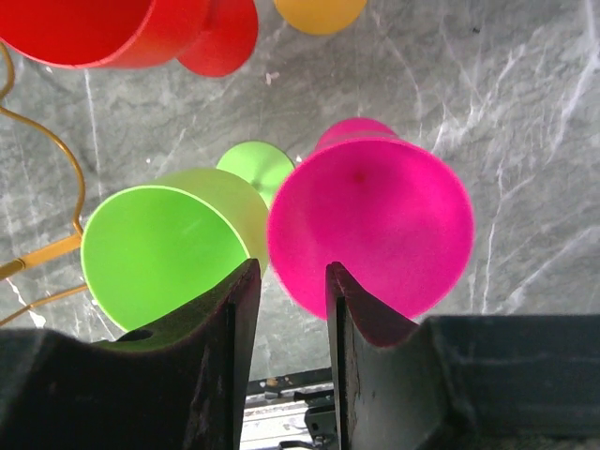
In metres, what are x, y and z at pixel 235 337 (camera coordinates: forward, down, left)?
(0.102, 0.032, 0.020)

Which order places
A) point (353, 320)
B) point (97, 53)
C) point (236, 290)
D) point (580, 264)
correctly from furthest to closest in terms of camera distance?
point (580, 264), point (97, 53), point (236, 290), point (353, 320)

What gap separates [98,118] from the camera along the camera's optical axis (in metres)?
0.316

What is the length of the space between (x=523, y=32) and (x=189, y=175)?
0.253 metres

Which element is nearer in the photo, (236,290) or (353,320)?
(353,320)

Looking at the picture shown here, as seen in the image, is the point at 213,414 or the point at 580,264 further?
the point at 580,264

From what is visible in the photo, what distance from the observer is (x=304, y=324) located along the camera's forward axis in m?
0.365

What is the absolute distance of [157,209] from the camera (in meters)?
0.207

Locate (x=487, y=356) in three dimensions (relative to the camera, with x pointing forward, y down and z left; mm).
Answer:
(35, 13, -17)

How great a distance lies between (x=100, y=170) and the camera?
1.091 ft

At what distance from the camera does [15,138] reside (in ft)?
1.089

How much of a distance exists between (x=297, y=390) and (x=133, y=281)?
273mm

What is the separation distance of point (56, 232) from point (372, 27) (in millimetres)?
346

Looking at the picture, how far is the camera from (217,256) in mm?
239

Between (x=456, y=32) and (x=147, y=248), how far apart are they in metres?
0.256

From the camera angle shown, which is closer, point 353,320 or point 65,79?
point 353,320

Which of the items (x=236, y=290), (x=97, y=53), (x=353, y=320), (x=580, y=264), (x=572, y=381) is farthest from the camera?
(x=580, y=264)

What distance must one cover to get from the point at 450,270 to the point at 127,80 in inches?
11.44

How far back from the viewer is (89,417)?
40 mm

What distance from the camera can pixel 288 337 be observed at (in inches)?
14.63

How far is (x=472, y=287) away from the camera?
0.330 metres

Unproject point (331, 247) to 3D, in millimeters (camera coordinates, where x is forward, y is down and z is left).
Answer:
(187, 12, -12)

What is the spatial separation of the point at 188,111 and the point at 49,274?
0.776ft
